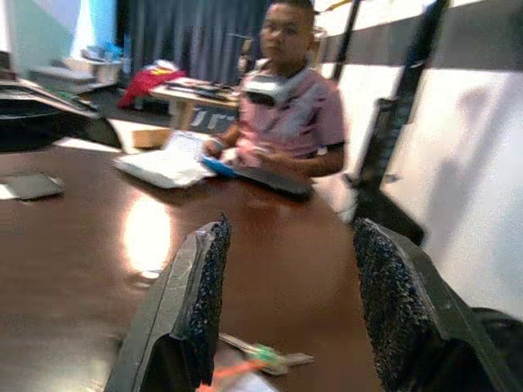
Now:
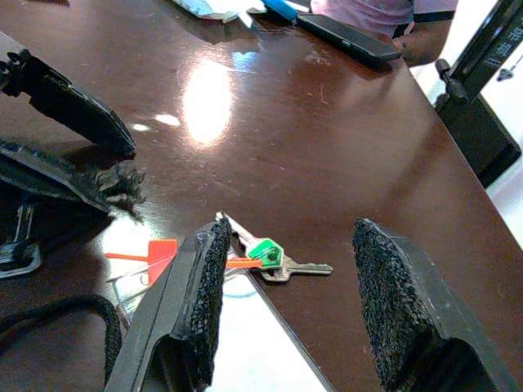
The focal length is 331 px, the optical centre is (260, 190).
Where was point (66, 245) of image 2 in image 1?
hidden
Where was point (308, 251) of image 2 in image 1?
[290, 349]
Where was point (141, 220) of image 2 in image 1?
hidden
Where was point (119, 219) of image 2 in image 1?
hidden
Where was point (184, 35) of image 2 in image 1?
[158, 206]
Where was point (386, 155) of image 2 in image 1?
[322, 268]
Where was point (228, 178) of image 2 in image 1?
hidden
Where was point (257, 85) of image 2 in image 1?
hidden
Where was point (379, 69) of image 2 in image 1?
[301, 201]
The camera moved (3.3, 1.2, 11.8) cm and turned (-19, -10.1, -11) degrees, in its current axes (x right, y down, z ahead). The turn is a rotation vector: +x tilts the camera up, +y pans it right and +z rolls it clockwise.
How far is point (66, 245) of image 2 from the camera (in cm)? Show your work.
Same point in image 1: hidden, so can't triangulate
Depth by eye ≈ 15.3 cm
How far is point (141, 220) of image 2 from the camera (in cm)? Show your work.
Same point in image 1: hidden, so can't triangulate
Depth by eye ≈ 17.3 cm
